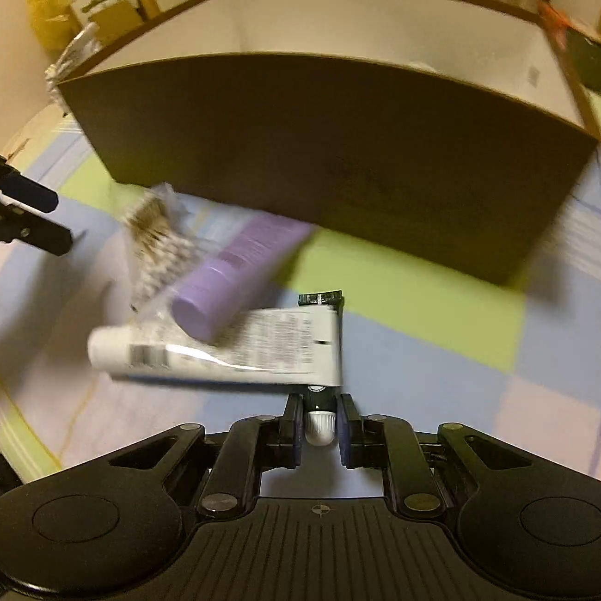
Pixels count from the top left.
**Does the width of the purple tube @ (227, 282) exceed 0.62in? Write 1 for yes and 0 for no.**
1

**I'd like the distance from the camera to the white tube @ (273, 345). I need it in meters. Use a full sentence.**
The estimated depth of the white tube @ (273, 345) from the camera is 0.179m.

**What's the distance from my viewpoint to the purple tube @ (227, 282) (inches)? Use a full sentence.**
The purple tube @ (227, 282) appears at a camera distance of 6.9in.

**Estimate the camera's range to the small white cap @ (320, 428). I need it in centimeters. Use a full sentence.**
Along the camera's viewing axis, the small white cap @ (320, 428) is 14.0cm out.

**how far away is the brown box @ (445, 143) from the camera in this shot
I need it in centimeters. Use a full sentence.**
The range from the camera to the brown box @ (445, 143) is 12.8cm.

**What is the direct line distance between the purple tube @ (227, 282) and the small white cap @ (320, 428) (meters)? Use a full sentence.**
Between the purple tube @ (227, 282) and the small white cap @ (320, 428), the distance is 0.088m.

